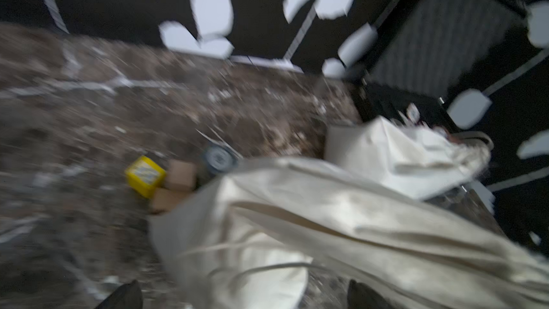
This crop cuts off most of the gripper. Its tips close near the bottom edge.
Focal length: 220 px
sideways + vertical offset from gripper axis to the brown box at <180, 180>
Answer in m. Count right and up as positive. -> -0.07, -0.04
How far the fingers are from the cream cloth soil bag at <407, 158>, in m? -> 0.36
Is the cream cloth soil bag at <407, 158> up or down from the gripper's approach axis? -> down
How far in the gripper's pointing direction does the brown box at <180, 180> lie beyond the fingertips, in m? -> 0.16
